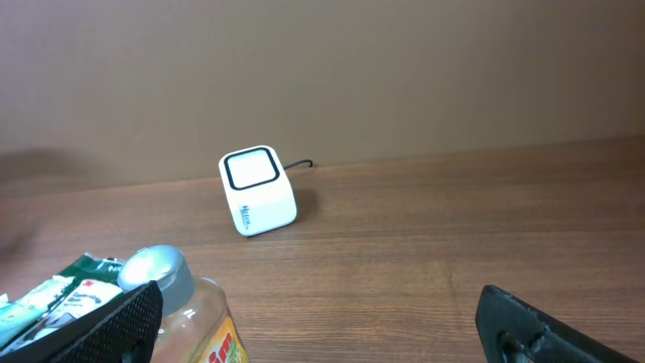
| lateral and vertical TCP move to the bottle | 6 cm to the left and 7 cm down |
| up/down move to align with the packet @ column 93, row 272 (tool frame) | 21 cm down |
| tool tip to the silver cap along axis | 6 cm |
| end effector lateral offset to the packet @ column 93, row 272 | 29 cm to the left |
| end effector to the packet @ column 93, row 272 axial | 25 cm |
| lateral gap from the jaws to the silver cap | 8 cm to the left |
